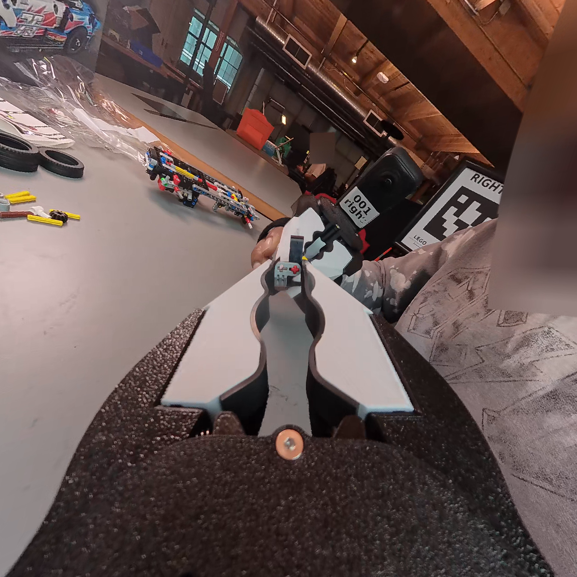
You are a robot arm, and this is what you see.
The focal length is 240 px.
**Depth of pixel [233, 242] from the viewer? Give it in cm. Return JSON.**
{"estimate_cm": 43.6}

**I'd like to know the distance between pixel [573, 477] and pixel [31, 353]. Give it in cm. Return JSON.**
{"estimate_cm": 35.7}

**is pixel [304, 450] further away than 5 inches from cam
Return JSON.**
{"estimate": false}

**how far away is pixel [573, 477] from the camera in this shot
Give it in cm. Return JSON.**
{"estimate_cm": 16.0}

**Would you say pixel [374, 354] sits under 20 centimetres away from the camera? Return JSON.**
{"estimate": true}

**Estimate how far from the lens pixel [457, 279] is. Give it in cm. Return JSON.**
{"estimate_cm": 32.4}

